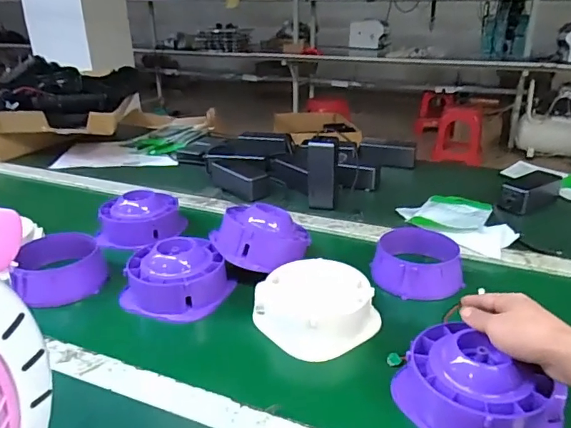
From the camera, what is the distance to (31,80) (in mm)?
1185

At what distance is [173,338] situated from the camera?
25.43 inches

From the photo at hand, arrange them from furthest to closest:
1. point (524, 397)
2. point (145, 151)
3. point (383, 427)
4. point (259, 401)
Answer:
1. point (145, 151)
2. point (259, 401)
3. point (383, 427)
4. point (524, 397)

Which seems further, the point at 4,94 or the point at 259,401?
the point at 4,94

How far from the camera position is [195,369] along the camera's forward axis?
0.632 m

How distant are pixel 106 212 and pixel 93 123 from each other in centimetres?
39.7

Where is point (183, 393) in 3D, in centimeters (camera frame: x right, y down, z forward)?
(-10.1, 17.8, 47.5)

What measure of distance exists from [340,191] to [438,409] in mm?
529

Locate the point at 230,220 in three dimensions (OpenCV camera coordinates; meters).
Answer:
(-0.077, 0.009, 0.672)

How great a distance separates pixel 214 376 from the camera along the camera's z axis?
2.052 ft

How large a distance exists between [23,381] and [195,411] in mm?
173

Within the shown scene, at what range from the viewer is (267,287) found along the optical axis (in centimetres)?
59.4

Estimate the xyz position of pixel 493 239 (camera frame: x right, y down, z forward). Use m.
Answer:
(0.319, 0.039, 0.726)

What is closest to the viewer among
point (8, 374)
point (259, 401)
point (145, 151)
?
point (8, 374)

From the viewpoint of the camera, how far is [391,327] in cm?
66.0

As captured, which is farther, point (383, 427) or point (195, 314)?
point (195, 314)

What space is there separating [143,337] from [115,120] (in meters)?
0.619

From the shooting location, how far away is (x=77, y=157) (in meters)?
1.146

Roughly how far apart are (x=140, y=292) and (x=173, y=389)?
6.58 inches

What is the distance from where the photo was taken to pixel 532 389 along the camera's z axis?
0.419m

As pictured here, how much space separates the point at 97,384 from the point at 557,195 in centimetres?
84.5

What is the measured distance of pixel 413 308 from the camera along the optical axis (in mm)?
665

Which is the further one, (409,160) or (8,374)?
(409,160)
